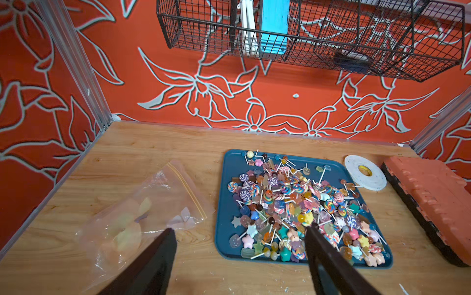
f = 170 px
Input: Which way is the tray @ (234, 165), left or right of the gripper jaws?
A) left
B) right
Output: A
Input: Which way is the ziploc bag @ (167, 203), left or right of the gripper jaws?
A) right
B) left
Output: B
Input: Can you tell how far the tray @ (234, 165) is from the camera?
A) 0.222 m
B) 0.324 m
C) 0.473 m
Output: C
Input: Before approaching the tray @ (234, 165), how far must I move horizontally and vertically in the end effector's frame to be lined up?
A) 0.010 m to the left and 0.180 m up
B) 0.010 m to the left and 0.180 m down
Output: B
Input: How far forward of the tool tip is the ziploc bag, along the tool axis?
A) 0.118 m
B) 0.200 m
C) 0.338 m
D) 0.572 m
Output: B
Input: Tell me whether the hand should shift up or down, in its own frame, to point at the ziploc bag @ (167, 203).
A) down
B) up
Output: A
